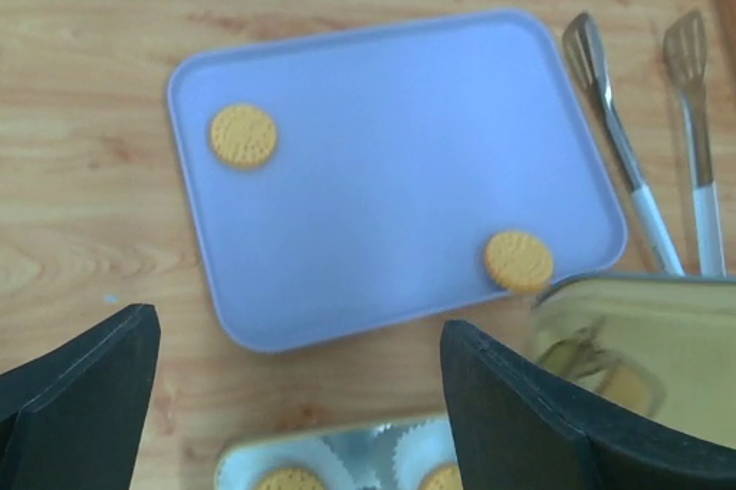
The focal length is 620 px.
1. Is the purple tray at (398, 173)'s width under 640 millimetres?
yes
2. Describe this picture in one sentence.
A robot gripper's two dark fingers are over a wooden table with a blue-purple tray holding two round biscuits, two metal utensils with pale handles, a see-through container at the right, and another tray with biscuits at the bottom.
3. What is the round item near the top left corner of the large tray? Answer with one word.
Biscuit
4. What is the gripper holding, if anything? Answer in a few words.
Nothing between its fingers
